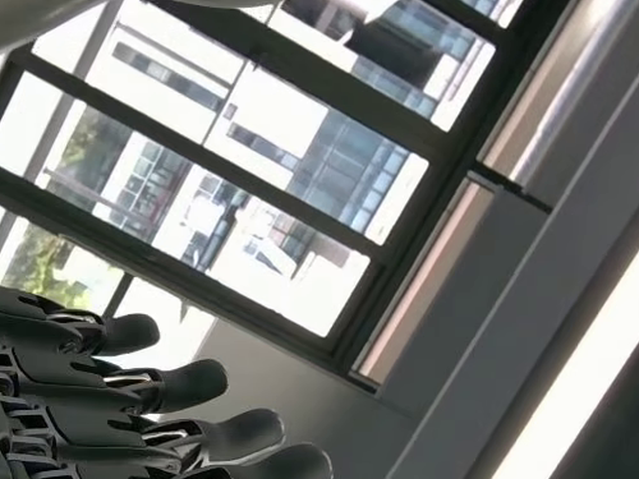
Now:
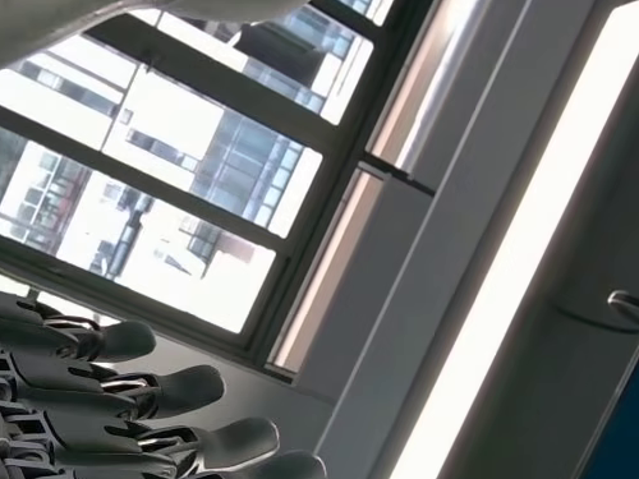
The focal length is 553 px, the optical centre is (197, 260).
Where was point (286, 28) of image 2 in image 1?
[402, 27]
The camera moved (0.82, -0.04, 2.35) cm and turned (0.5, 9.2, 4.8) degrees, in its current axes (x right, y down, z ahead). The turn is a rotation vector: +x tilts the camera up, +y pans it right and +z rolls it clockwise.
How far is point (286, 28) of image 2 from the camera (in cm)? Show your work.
Same point in image 1: (402, 27)
Lens distortion: small
With the camera's turn undone = (402, 27) rotated by (-0.5, -9.2, -4.8) degrees = (287, 30)
Disparity in y = 30 - 28 = 2 px, too small to triangulate
Depth ~ 259.5 cm
